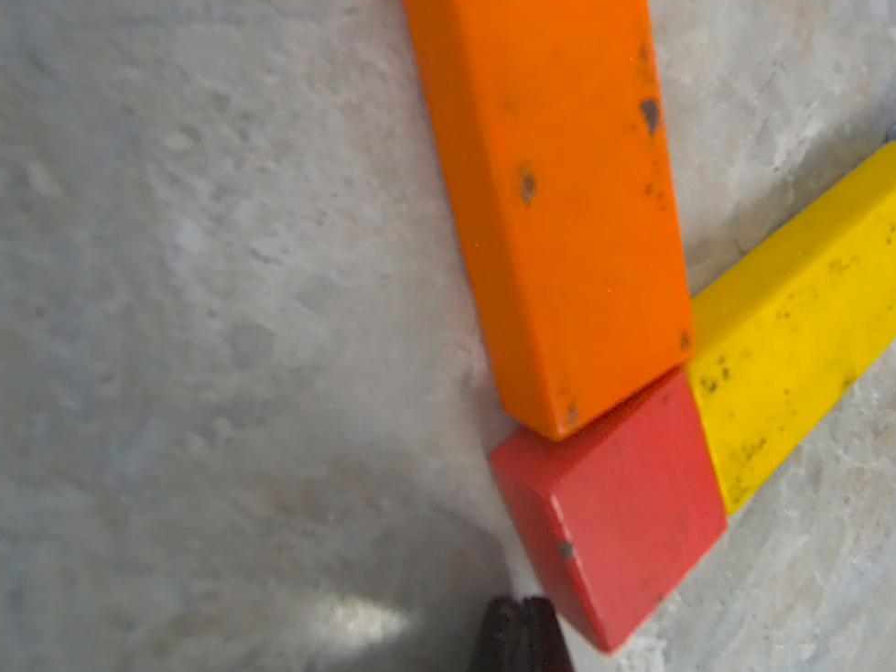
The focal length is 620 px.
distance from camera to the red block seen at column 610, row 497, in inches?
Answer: That's 3.4 inches.
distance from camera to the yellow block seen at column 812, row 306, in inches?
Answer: That's 4.3 inches.
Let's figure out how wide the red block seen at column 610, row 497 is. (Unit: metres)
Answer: Around 0.032 metres across.
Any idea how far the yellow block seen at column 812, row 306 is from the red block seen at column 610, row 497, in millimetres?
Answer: Somewhere around 51 millimetres.
